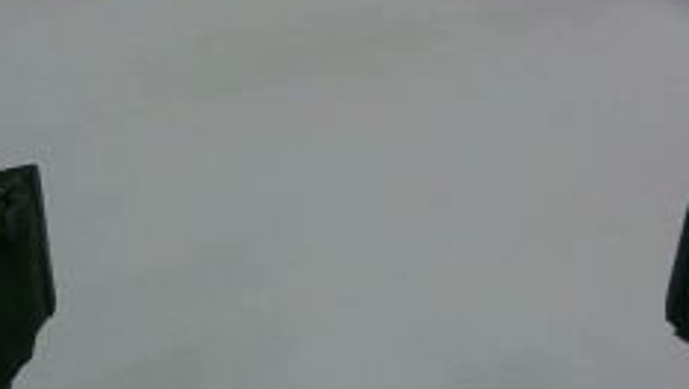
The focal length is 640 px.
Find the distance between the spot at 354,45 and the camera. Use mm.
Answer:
Somewhere near 343 millimeters.
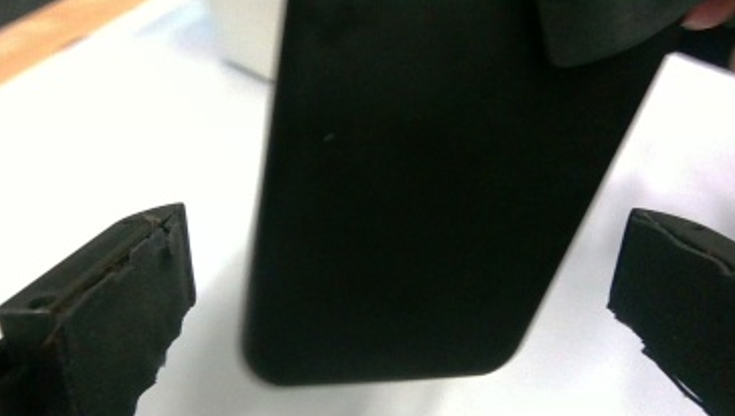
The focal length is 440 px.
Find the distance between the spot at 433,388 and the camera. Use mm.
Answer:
Somewhere near 210 millimeters.
